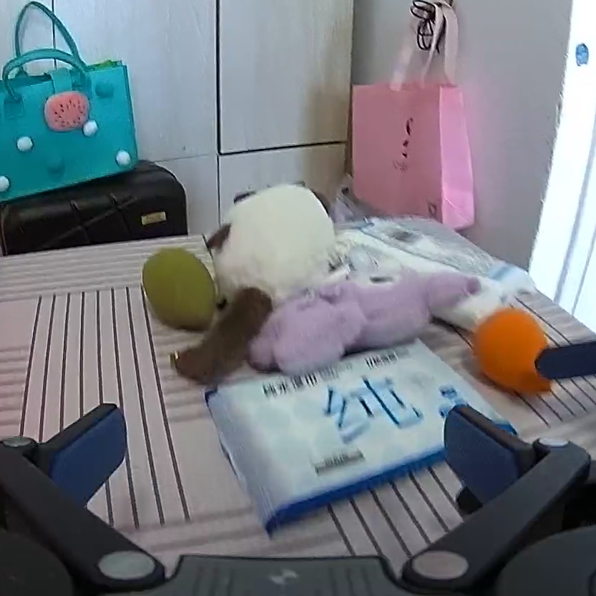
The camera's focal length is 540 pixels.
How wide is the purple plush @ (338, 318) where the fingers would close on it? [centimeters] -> 3.7
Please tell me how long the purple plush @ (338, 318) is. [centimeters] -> 12.5
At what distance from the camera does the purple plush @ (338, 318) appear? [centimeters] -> 26.5
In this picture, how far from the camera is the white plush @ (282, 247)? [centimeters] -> 29.4
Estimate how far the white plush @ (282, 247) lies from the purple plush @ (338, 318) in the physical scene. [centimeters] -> 5.5
